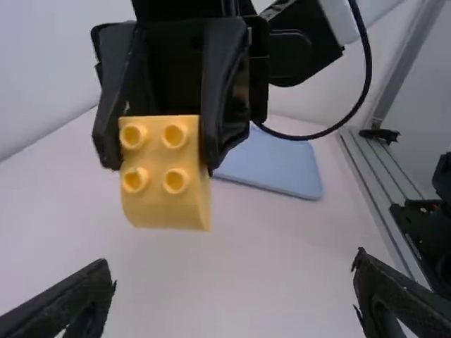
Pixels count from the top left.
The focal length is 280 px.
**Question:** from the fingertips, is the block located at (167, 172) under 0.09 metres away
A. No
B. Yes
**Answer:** B

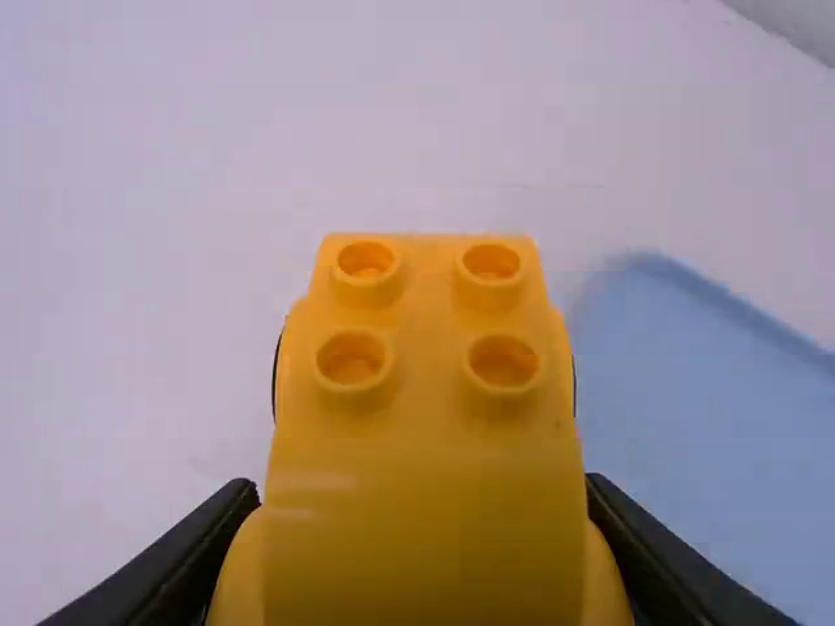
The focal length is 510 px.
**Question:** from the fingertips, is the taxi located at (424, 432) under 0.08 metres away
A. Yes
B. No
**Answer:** A

